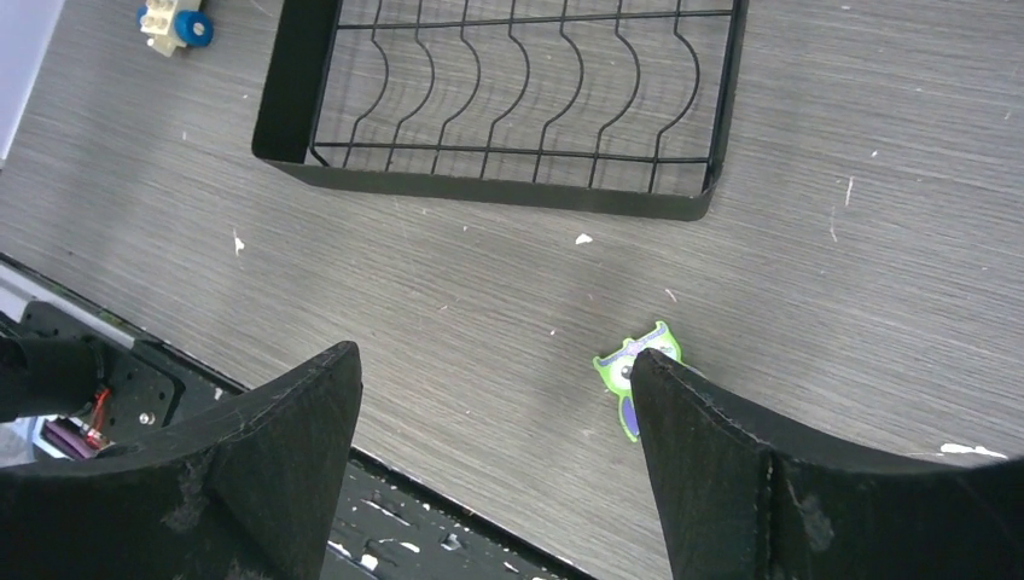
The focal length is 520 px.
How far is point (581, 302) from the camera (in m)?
0.333
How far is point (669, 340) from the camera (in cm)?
29.8
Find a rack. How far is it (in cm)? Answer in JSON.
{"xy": [545, 103], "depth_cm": 34.4}
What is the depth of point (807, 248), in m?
0.298
